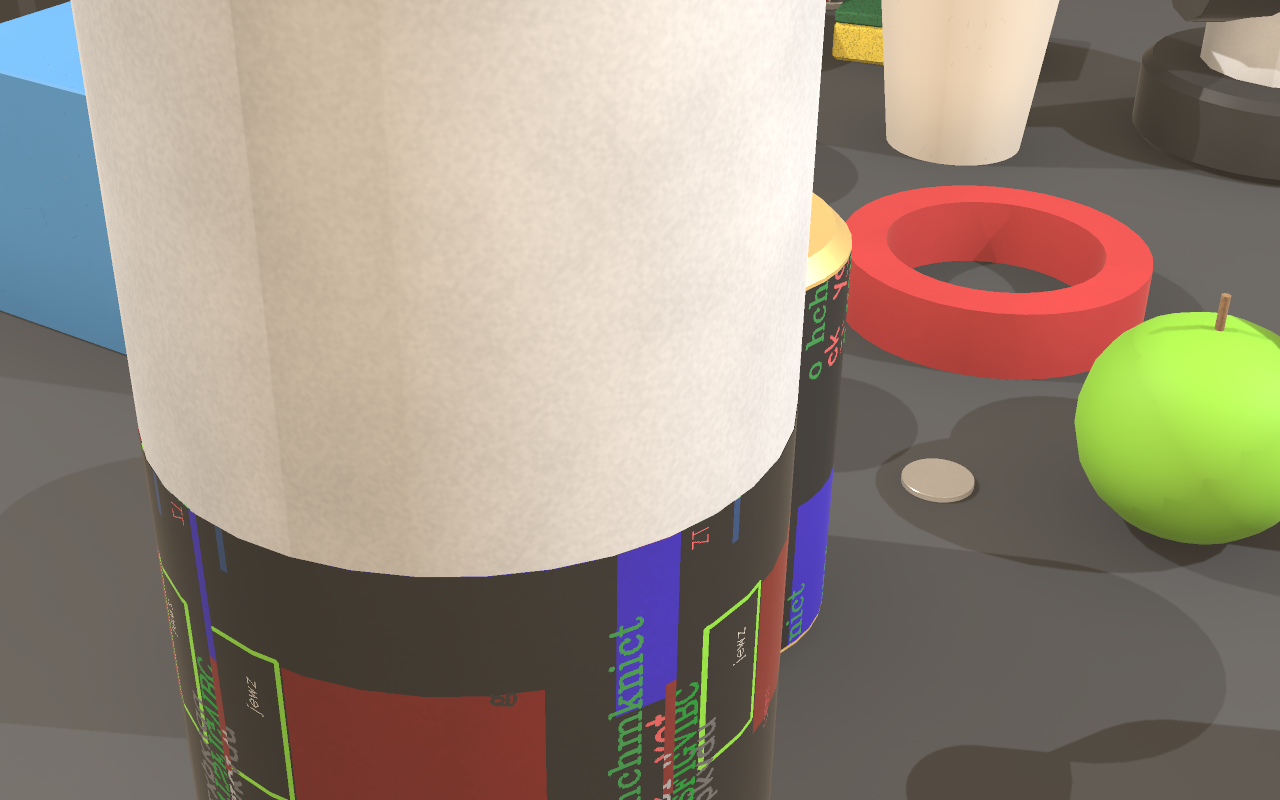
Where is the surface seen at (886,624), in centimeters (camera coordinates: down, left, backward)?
(5.9, -6.4, -43.4)

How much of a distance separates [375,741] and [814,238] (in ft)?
0.677

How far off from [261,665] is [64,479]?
0.311m

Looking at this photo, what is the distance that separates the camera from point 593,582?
0.193 m

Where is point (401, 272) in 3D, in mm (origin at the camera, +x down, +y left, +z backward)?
(-13, 24, -169)

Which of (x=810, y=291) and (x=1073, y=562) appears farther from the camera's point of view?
(x=1073, y=562)

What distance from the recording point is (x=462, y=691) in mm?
197

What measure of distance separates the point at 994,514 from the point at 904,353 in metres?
0.094

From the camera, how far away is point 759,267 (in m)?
0.190

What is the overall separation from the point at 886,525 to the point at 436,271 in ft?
1.055

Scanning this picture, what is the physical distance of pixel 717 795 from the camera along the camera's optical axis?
22.6 cm

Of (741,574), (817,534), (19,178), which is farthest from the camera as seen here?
(19,178)

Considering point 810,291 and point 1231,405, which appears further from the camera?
point 1231,405

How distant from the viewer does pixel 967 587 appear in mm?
449

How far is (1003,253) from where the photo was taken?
625 mm

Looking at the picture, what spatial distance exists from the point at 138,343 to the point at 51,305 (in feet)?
1.293

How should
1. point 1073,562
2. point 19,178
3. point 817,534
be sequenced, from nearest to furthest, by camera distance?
point 817,534 < point 1073,562 < point 19,178

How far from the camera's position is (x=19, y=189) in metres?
0.545

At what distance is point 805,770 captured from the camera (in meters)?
0.386

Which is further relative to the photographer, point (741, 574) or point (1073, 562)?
point (1073, 562)

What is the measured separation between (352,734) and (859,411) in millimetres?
346

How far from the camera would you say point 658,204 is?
173 mm

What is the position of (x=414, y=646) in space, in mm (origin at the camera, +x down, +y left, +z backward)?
(29, 26, -193)
